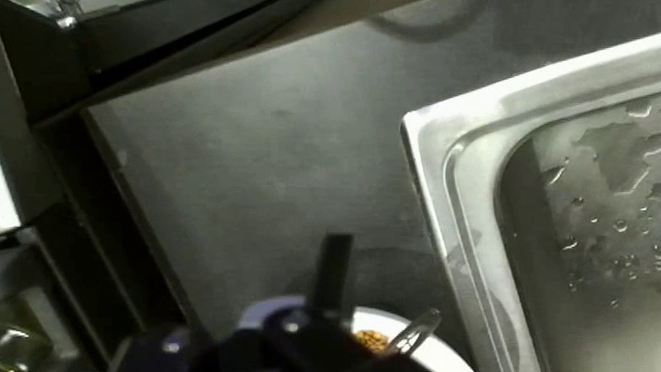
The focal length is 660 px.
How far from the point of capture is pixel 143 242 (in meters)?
0.456

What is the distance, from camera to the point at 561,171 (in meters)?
0.518

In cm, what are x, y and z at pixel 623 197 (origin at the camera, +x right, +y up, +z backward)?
(24.0, -1.0, -51.9)

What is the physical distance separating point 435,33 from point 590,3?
0.087 meters

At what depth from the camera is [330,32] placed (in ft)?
1.271

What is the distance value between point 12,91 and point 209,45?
29.9 centimetres

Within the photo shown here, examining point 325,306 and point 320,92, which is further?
point 320,92

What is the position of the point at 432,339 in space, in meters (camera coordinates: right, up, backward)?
(0.069, -0.104, -0.442)

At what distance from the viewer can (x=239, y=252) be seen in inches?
17.57

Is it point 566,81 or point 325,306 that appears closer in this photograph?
point 325,306

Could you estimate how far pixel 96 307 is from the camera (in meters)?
0.406

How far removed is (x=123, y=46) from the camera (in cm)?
53.4

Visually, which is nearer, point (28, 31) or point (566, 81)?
point (566, 81)

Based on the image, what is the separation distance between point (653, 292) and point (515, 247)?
208 millimetres

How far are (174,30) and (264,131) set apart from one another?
250 mm

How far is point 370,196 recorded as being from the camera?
416 mm

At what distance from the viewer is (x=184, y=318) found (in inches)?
18.56

